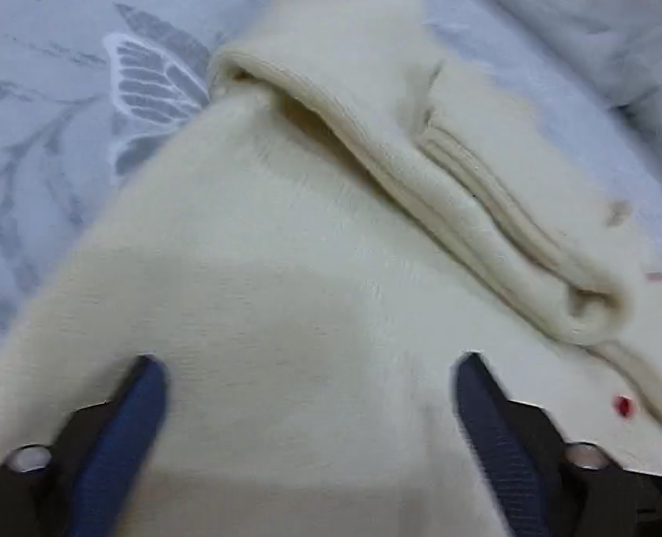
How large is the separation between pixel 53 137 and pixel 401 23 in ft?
0.625

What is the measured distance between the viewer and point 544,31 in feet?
2.479

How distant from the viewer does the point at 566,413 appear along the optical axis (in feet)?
0.644

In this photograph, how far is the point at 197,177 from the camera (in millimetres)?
145

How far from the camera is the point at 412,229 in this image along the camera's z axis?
7.94 inches

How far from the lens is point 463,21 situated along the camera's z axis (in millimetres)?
536

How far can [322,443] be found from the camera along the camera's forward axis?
0.415ft

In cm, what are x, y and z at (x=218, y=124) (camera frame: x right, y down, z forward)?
(-3.8, -4.9, 15.7)

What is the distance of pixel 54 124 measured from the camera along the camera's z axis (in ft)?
0.457

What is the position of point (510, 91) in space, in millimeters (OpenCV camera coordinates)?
(183, -175, 443)

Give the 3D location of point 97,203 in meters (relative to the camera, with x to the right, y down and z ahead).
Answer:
(-0.071, -0.019, 0.136)

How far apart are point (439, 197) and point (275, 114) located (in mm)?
73

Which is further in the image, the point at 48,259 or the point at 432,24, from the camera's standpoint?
the point at 432,24

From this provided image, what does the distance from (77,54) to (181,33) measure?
0.060 meters

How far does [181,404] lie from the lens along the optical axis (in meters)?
0.111

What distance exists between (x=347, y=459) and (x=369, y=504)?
0.015m

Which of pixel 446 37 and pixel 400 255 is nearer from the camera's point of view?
pixel 400 255

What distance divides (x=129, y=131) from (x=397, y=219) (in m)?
0.111

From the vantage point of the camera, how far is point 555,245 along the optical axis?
215mm

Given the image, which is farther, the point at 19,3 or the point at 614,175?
the point at 614,175

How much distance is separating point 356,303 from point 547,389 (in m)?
0.106

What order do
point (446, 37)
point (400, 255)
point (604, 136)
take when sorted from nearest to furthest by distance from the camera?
point (400, 255) → point (446, 37) → point (604, 136)

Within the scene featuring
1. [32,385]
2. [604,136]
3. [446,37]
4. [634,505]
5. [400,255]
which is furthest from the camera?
[604,136]
